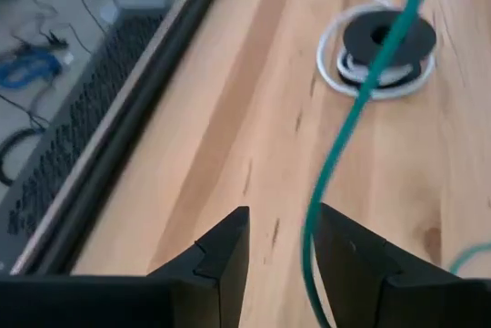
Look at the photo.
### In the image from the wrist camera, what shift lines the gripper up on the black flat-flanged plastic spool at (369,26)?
Right: 0.078 m / up: 0.080 m

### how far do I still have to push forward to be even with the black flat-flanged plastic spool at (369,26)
Approximately 0.158 m

